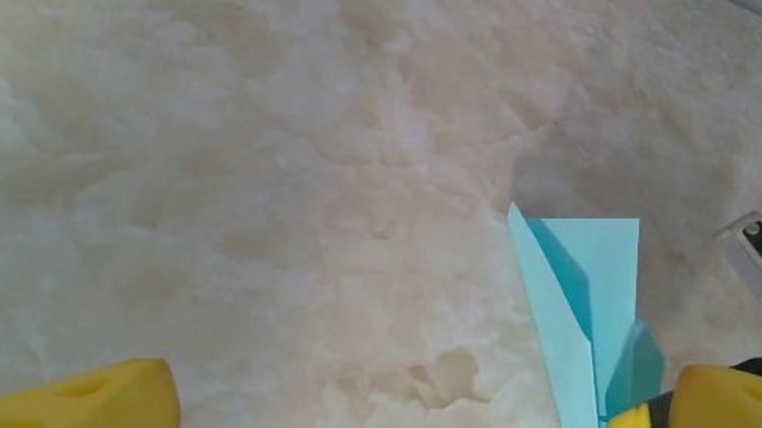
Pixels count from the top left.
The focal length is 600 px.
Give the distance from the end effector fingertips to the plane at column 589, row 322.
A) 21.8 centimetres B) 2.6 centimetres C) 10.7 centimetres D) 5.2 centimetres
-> A
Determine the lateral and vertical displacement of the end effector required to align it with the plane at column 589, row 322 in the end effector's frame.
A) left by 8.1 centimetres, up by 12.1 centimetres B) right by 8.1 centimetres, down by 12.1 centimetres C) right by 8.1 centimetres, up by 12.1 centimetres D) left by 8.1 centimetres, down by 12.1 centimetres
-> B
